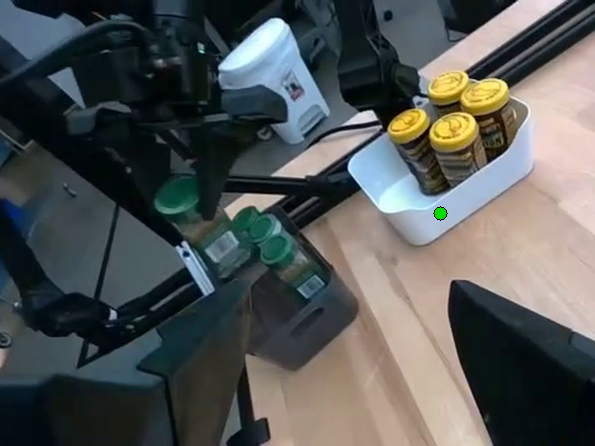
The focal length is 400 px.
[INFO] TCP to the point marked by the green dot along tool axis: 339 millimetres
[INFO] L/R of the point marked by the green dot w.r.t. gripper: right
